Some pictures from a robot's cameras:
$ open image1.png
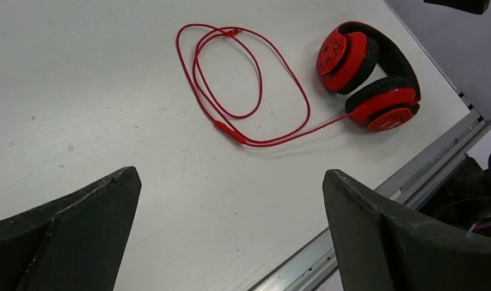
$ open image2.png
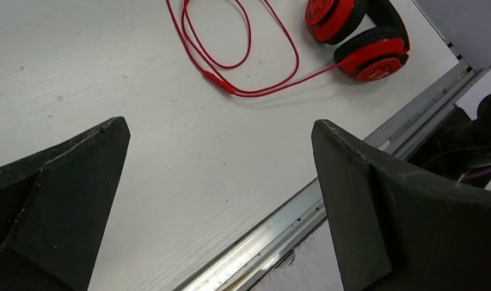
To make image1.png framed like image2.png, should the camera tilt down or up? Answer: down
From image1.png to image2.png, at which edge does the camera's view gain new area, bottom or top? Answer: bottom
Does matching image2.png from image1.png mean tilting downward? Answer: yes
